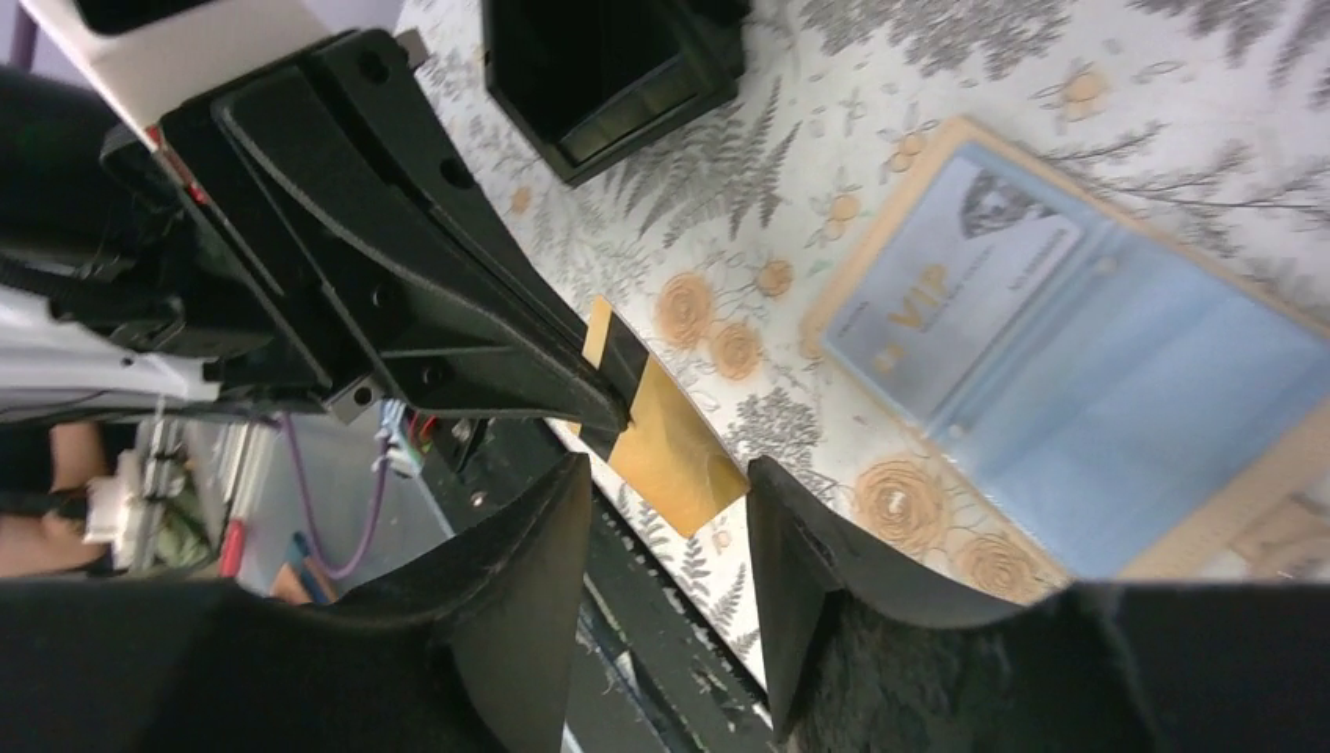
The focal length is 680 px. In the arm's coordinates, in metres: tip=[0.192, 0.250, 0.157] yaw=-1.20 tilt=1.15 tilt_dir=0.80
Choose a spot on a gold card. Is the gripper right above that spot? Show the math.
Gold card: at (673, 449)
Going straight down, the gripper lands at: (942, 459)
Error right in the picture ≈ -0.020 m
Error up in the picture ≈ 0.004 m
Picture right, in the arm's axes = (cos(yaw), sin(yaw)) = (cos(-1.20), sin(-1.20)) = (0.362, -0.932)
Picture up, in the arm's axes = (-sin(yaw), cos(yaw)) = (0.932, 0.362)
Move = error right × picture right + error up × picture up = -0.020 × (0.362, -0.932) + 0.004 × (0.932, 0.362) = (-0.004, 0.020) m
Goal = tip + move = (0.192, 0.250) + (-0.004, 0.020) = (0.188, 0.270) m
Length of the move = √((-0.004)² + 0.020²) = 0.02040 m
Lined up (within 0.02 m)? 0.02040 ≥ 0.02, so no
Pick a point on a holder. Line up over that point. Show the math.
Holder: at (1098, 392)
Going straight down, the gripper lands at: (942, 459)
Error right in the picture ≈ 0.054 m
Error up in the picture ≈ 0.022 m
Picture right, in the arm's axes = (cos(yaw), sin(yaw)) = (cos(-1.20), sin(-1.20)) = (0.362, -0.932)
Picture up, in the arm's axes = (-sin(yaw), cos(yaw)) = (0.932, 0.362)
Move = error right × picture right + error up × picture up = 0.054 × (0.362, -0.932) + 0.022 × (0.932, 0.362) = (0.040, -0.042) m
Goal = tip + move = (0.192, 0.250) + (0.040, -0.042) = (0.232, 0.208) m
Length of the move = √(0.040² + (-0.042)²) = 0.058 m
Lined up to begin with (within 0.02 m)? 0.058 ≥ 0.02, so no
